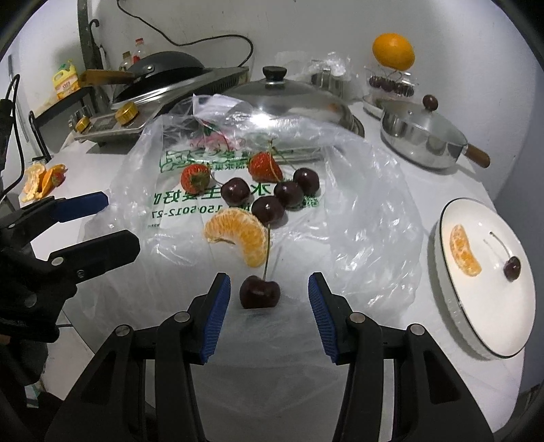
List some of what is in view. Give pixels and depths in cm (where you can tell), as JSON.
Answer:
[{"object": "dark cherry", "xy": [511, 267]}, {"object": "white plate", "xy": [452, 306]}, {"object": "silver pot lid", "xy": [289, 98], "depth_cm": 27.0}, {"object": "silver saucepan", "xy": [421, 135], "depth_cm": 21.6}, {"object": "yellow bottle", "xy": [66, 80]}, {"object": "white table", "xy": [101, 159], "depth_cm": 32.6}]

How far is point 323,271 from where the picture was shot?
157mm

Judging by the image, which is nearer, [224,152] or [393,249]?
[393,249]

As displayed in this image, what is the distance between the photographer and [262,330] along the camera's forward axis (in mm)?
129

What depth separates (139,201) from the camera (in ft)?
0.580

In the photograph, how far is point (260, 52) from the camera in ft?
1.553

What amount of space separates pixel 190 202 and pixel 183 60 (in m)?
0.474

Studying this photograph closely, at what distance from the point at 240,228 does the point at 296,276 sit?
0.191ft

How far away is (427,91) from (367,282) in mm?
593

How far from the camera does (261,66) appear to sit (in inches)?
20.01

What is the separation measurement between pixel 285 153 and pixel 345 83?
0.366 meters

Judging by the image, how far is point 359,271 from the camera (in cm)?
14.0

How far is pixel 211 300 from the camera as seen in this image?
0.091 meters

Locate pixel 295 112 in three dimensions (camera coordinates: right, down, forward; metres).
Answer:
(0.038, -0.155, 0.266)

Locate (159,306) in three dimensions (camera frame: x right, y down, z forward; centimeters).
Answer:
(-8.5, 6.6, 13.7)

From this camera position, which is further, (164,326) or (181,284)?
(181,284)

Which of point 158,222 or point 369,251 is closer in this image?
point 369,251

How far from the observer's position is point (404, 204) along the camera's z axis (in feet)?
0.460
